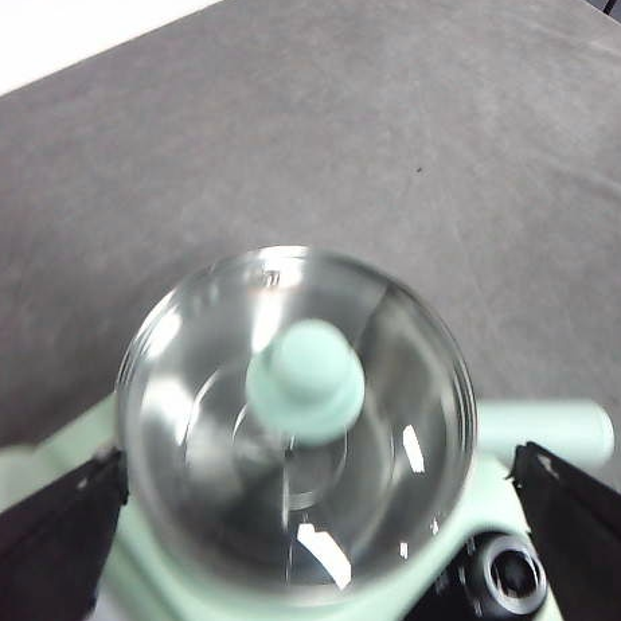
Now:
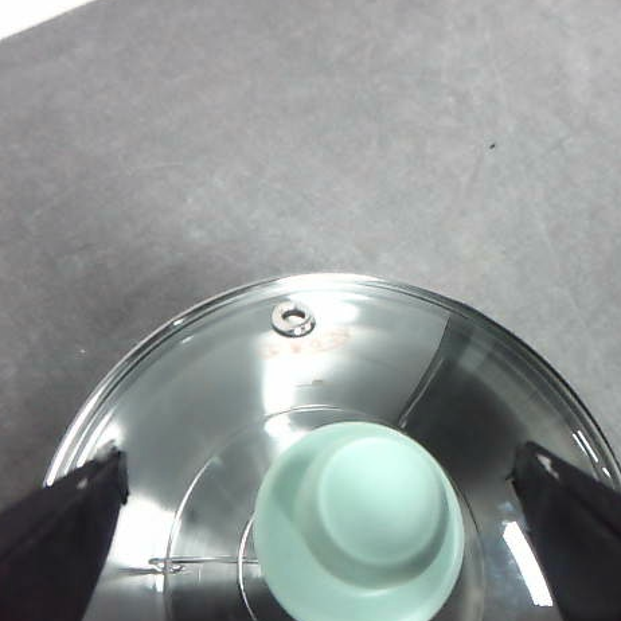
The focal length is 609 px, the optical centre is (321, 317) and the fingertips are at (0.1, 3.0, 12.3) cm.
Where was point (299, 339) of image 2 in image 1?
[271, 289]
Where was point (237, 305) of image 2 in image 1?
[231, 266]
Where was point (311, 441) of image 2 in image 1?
[280, 335]
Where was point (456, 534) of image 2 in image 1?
[358, 378]
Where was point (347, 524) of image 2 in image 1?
[298, 366]
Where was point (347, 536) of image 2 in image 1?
[298, 374]
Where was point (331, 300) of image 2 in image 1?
[292, 264]
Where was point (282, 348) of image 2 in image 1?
[261, 297]
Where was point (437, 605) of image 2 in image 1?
[349, 416]
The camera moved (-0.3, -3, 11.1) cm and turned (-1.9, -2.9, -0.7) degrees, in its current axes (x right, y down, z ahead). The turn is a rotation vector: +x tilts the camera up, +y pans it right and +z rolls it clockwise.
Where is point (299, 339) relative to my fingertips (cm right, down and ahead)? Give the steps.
Same point in image 1: (271, 289)
Lens distortion: small
Corrected for the turn = (271, 289) rotated by (1.9, 2.9, 0.7) degrees = (302, 268)
Parallax in y = 268 − 339 = -71 px
Pixels from centre = 268 − 317 = -49 px
Depth = (focal length × move down − pixels from centre × move ahead) ÷ parallax = (609 × (-3) − (-49) × 11.1) ÷ (-71) = (-1827 − (-543.9)) ÷ (-71) = -1283.1 ÷ (-71) = 18.1 cm
Right of the camera = (x − centre x) × depth ÷ focal length = (299 − 321) × 18.1 ÷ 609 = -0.7 cm
Down from the camera = (y − centre y) × depth ÷ focal length = (339 − 317) × 18.1 ÷ 609 = 0.7 cm
Offset = (right, down, depth) − fingertips = (-0.7, 0.7, 18.1) − (0.1, 3.0, 12.3) = (-0.8, -2.3, 5.8) cm
Is that point where the fingertips would close? no
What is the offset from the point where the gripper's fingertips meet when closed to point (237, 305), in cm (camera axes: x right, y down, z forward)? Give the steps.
Same point in image 1: (231, 266)
Lens distortion: small
Corrected for the turn = (231, 266) rotated by (1.9, 2.9, 0.7) degrees = (263, 245)
Parallax in y = 245 − 305 = -60 px
Pixels from centre = 245 − 317 = -72 px
Depth = (focal length × move down − pixels from centre × move ahead) ÷ parallax = (609 × (-3) − (-72) × 11.1) ÷ (-60) = (-1827 − (-799.2)) ÷ (-60) = -1027.8 ÷ (-60) = 17.1 cm
Right of the camera = (x − centre x) × depth ÷ focal length = (237 − 321) × 17.1 ÷ 609 = -2.4 cm
Down from the camera = (y − centre y) × depth ÷ focal length = (305 − 317) × 17.1 ÷ 609 = -0.3 cm
Offset = (right, down, depth) − fingertips = (-2.4, -0.3, 17.1) − (0.1, 3.0, 12.3) = (-2.5, -3.3, 4.8) cm
Is that point where the fingertips would close? no
